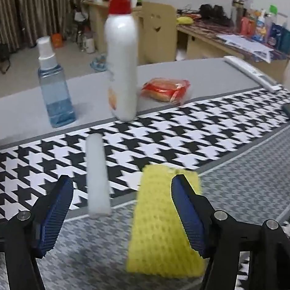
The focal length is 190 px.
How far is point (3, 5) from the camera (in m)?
2.348
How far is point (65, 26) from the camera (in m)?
2.901
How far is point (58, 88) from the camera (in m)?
0.241
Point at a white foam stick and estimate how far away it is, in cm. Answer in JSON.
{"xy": [98, 176], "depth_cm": 20.5}
